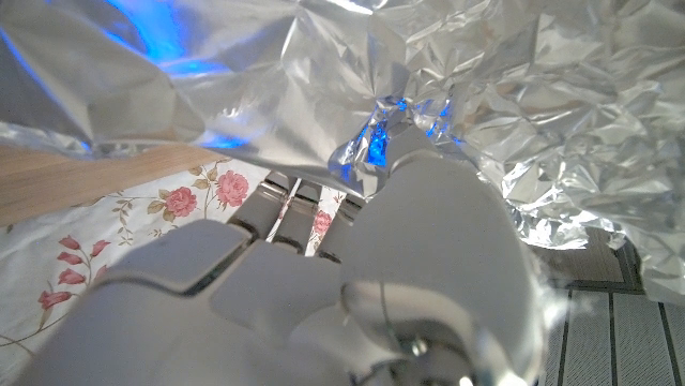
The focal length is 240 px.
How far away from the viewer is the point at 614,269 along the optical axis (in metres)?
1.559

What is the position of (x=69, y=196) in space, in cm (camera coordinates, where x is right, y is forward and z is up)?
(-34.9, 29.9, 0.5)

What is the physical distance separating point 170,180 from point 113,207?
0.084 meters

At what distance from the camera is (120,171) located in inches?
11.87

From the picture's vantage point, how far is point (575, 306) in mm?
1629

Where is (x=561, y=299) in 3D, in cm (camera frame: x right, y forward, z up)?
(154.1, 171.5, -65.3)

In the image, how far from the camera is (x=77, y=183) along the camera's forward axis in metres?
0.279

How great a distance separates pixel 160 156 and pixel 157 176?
0.091m

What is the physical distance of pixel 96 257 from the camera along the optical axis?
357 millimetres

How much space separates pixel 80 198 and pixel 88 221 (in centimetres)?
5.3

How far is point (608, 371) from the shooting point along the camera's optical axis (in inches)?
48.77

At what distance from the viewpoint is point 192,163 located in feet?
1.348

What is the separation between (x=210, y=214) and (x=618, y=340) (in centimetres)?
211.2

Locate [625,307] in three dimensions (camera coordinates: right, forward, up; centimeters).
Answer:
(172.4, 147.8, -60.5)

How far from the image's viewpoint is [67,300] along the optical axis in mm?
336

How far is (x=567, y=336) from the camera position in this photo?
1479 mm
